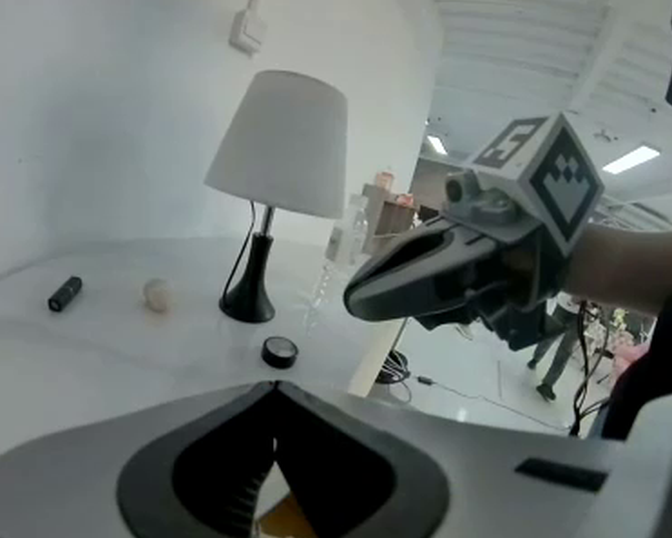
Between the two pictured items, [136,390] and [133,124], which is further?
[133,124]

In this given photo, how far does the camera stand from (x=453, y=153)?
5.344 m

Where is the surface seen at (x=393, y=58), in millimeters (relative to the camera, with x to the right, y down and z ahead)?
(382, -1174, 1327)

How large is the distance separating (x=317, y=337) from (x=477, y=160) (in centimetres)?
35.6

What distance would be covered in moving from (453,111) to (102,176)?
178.29 inches

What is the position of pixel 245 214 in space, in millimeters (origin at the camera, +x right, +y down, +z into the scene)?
(-294, -180, 847)

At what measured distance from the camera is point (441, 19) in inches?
70.70

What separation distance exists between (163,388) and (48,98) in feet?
1.841

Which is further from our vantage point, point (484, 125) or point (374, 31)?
point (484, 125)

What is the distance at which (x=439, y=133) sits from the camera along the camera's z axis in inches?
189.27

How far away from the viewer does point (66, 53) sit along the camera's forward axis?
10.08 inches

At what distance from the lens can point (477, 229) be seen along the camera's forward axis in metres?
0.182

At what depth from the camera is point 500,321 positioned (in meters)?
0.186

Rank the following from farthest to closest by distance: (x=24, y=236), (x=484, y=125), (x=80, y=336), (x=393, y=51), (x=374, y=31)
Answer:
1. (x=484, y=125)
2. (x=393, y=51)
3. (x=374, y=31)
4. (x=24, y=236)
5. (x=80, y=336)

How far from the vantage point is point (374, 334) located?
0.531 meters

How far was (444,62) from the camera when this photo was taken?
2522 mm

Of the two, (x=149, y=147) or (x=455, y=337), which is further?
(x=455, y=337)

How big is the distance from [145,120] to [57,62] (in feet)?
0.744

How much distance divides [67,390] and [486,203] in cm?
40.9

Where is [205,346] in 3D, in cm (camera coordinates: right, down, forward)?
(-17.6, 11.1, 34.1)

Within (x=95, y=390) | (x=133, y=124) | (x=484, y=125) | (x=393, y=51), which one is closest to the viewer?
(x=95, y=390)

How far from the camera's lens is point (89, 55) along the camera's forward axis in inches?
11.62

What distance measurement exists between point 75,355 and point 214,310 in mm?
229
